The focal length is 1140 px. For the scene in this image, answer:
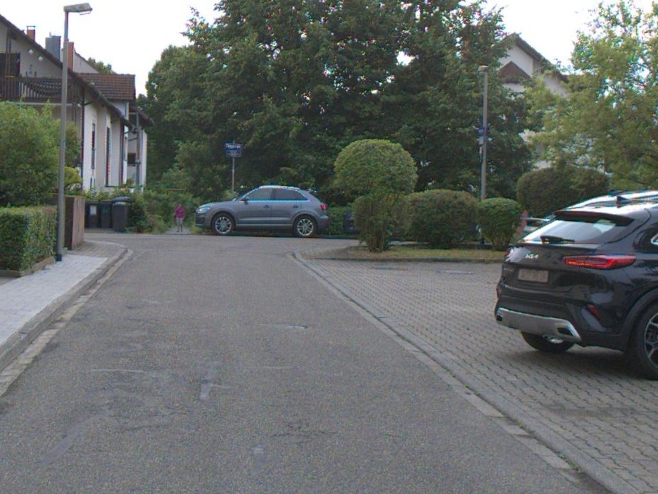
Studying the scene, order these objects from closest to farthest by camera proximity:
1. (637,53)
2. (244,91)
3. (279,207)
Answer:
(637,53) → (279,207) → (244,91)

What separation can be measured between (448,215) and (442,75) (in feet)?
39.3

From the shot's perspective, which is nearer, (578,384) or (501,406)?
(501,406)

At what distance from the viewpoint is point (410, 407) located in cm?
832

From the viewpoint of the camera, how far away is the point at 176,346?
10.5 metres

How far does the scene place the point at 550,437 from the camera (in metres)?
7.62

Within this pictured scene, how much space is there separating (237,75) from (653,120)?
1578 centimetres

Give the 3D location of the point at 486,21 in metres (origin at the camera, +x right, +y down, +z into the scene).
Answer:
(5.58, -7.64, 40.79)

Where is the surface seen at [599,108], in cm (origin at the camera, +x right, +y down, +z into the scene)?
(638, -314, 2752)

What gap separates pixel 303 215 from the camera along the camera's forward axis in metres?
36.3

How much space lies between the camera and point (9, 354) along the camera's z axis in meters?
9.60

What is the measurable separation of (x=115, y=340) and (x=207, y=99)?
30656 mm

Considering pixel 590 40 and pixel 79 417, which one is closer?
pixel 79 417

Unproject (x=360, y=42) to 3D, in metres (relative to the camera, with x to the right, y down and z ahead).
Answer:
(1.13, -7.01, 40.93)

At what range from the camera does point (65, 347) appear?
10662mm

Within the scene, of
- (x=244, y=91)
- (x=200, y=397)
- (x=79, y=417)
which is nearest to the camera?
(x=79, y=417)

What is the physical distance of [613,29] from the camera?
96.2ft

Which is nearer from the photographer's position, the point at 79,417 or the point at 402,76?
the point at 79,417

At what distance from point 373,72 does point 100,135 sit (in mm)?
24782

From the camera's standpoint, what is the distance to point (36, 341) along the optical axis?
11063 millimetres

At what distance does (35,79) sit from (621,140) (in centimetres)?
3315

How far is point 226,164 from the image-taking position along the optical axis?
44.2 metres

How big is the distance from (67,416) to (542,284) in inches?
186
